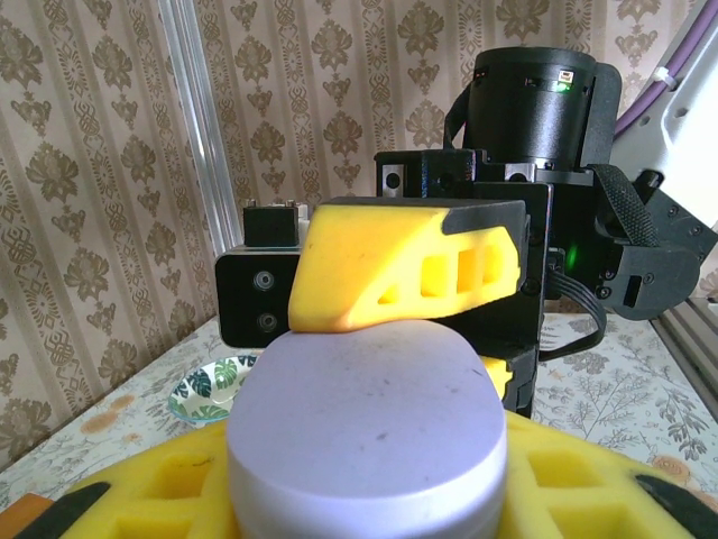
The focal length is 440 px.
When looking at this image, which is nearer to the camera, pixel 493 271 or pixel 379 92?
pixel 493 271

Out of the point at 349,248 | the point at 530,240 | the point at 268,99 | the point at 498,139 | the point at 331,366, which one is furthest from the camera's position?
the point at 268,99

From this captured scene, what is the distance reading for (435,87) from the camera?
659 mm

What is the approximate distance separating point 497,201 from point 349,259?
0.150 ft

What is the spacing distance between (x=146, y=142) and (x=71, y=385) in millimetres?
372

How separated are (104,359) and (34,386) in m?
0.098

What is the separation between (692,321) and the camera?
1.928 ft

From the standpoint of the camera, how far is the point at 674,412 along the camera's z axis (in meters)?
0.431

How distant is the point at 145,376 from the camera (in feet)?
2.050

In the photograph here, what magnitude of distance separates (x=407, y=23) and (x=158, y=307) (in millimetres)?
584

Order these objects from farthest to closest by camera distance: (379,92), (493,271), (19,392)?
1. (379,92)
2. (19,392)
3. (493,271)

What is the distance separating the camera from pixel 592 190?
218 mm

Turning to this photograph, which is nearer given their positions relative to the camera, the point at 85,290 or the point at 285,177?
the point at 85,290

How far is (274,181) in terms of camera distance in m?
0.790

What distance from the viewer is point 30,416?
509 millimetres

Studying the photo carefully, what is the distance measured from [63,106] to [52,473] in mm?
437

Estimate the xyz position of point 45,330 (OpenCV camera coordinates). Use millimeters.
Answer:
(-387, 74, 527)

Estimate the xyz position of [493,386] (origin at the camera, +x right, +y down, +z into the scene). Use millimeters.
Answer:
(20, 18, 67)

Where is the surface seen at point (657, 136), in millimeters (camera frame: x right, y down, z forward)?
(159, -72, 233)

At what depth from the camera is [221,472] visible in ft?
0.214

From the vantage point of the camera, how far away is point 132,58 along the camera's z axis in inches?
25.76

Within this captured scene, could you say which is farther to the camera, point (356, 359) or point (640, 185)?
point (640, 185)

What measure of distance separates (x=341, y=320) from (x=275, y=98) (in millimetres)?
734
